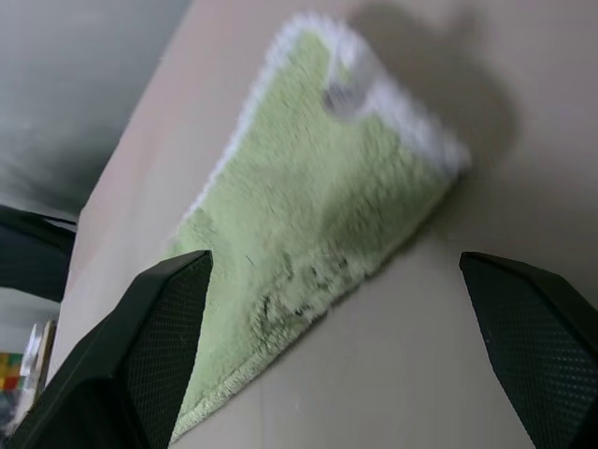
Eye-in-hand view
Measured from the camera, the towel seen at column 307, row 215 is 133 millimeters away.
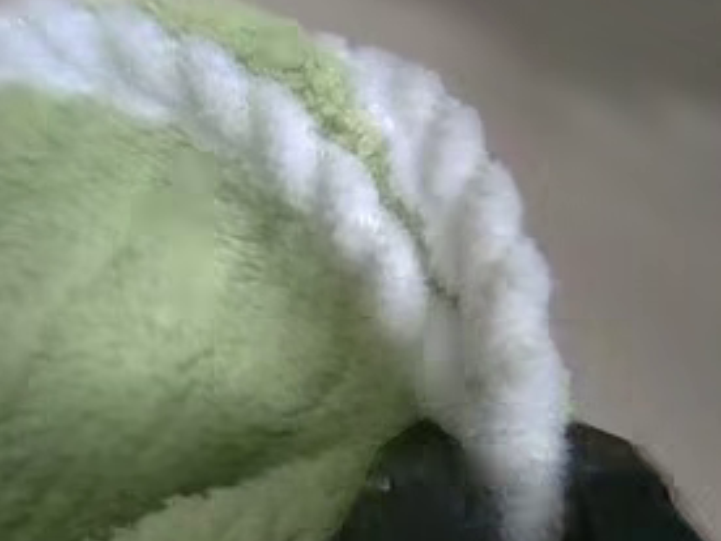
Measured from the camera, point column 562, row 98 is 252 millimeters away.
